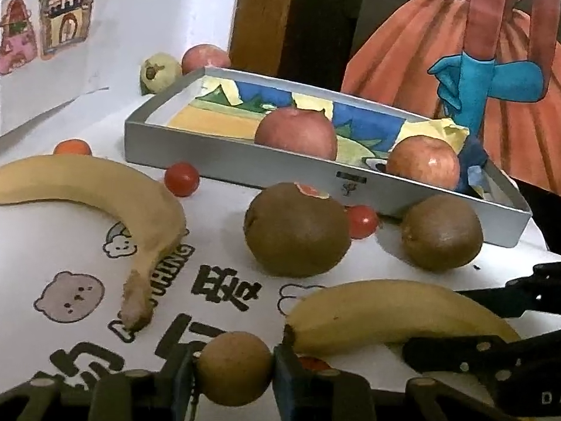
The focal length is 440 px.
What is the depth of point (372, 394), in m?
0.090
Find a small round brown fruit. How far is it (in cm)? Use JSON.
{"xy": [235, 362], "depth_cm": 13.7}
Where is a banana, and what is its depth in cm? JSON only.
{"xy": [353, 315], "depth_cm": 20.2}
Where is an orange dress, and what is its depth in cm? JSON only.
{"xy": [542, 140], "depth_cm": 73.5}
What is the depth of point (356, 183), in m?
0.322
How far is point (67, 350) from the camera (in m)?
0.189
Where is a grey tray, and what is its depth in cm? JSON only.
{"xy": [235, 161], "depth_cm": 33.4}
